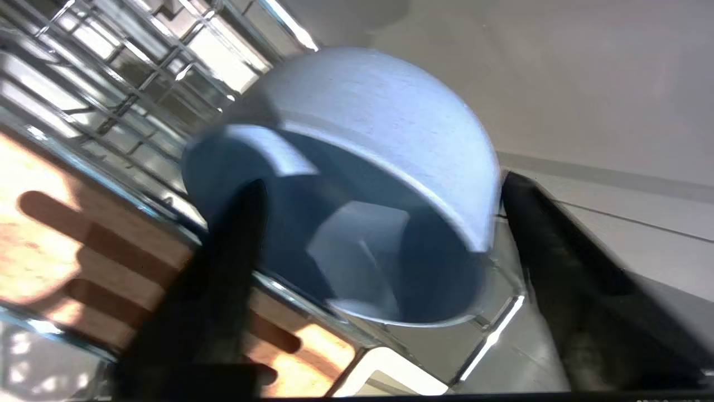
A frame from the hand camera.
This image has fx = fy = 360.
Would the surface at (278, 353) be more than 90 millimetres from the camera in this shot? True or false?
True.
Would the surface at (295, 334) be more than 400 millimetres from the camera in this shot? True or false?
False.
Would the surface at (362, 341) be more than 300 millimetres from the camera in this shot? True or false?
False.
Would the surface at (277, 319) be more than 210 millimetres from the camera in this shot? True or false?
False.
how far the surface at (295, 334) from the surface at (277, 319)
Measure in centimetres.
~1.1 centimetres.
